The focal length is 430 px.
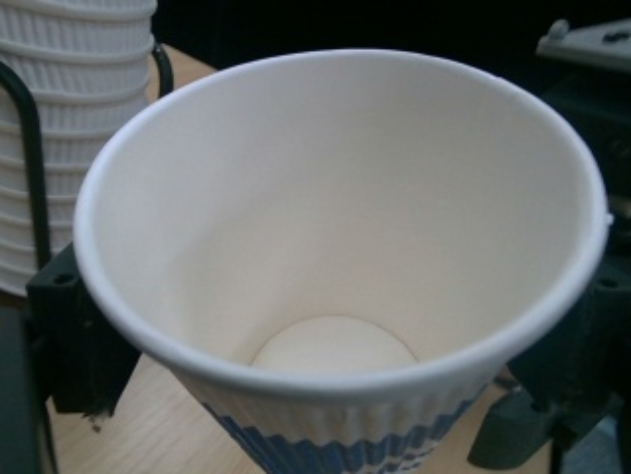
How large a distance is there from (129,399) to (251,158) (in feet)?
0.479

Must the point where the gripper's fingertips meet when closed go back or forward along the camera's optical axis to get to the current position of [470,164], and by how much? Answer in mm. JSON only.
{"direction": "back", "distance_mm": 21}

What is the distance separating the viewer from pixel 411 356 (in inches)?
4.87

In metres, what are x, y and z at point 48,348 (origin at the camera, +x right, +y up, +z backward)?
(-0.047, -0.020, -0.072)

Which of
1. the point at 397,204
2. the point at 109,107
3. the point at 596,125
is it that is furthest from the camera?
the point at 109,107

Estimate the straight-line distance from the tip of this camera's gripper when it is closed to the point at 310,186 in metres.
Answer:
0.020

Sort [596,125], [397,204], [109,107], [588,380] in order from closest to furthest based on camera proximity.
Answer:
[588,380] < [397,204] < [596,125] < [109,107]

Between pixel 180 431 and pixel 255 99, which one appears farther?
pixel 180 431

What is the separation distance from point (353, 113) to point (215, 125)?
3.2 cm

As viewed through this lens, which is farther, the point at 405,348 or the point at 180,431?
the point at 180,431

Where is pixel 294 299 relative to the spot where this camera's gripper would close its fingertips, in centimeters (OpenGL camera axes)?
(-0.9, -1.3, -2.2)

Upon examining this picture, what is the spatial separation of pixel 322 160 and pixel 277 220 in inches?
0.81

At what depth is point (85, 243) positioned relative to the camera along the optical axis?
0.064 m

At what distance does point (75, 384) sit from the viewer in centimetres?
7.6

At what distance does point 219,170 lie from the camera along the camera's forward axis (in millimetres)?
96

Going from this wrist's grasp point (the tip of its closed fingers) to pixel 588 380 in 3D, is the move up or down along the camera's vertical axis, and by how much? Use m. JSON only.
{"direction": "down", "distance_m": 0.020}

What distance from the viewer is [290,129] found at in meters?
0.101

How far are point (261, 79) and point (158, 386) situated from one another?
0.533 ft

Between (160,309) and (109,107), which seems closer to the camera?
(160,309)

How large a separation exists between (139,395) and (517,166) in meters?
0.184

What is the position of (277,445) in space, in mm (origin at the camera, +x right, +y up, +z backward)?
(-6, -32, -65)

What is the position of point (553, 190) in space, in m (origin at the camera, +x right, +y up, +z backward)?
(0.039, 0.008, -0.074)

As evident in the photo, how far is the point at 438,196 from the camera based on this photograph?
9.9 cm

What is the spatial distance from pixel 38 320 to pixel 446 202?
0.280 feet

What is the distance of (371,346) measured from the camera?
129 mm

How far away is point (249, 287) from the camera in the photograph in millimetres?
121

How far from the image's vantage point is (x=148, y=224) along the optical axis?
8.4 centimetres
